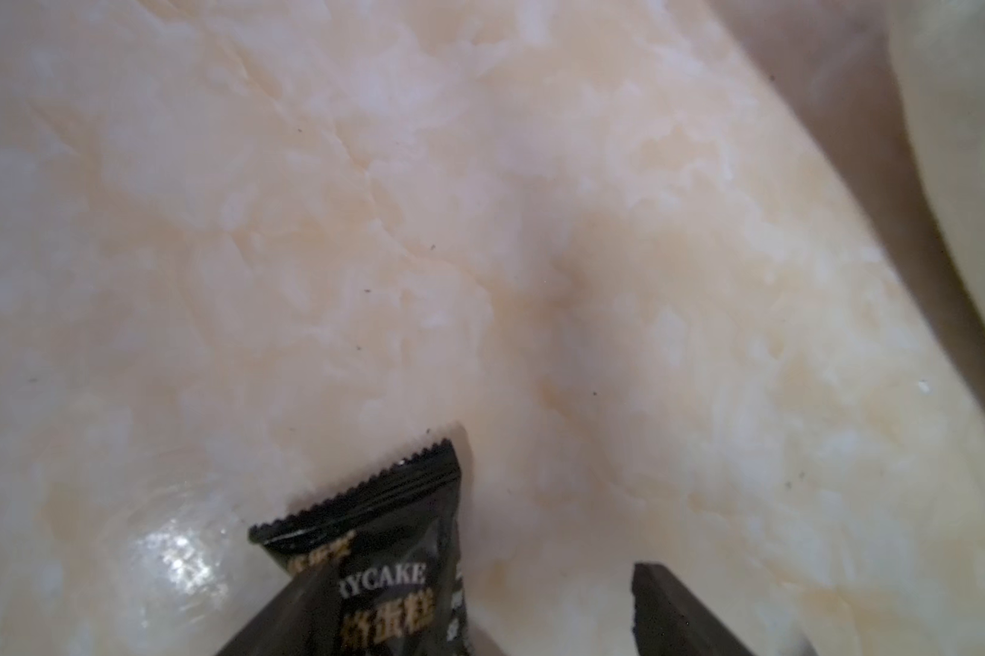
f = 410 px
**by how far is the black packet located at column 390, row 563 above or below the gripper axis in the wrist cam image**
Up: 0.1cm.

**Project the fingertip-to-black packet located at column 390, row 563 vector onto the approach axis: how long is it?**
0.5cm.

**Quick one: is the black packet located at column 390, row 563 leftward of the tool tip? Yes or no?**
Yes.

